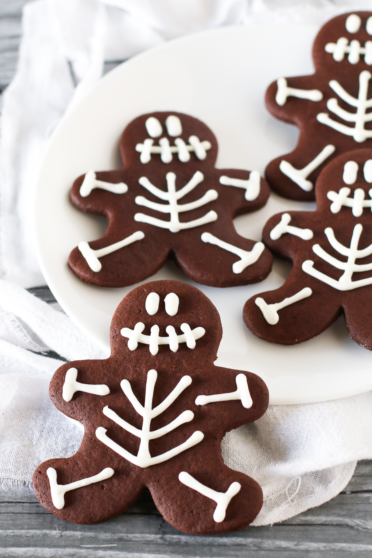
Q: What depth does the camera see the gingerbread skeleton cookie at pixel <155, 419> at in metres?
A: roughly 0.311 m
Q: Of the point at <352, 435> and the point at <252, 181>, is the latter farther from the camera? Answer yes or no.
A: yes
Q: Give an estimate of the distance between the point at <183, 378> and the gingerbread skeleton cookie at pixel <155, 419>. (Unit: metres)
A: roughly 0.019 m
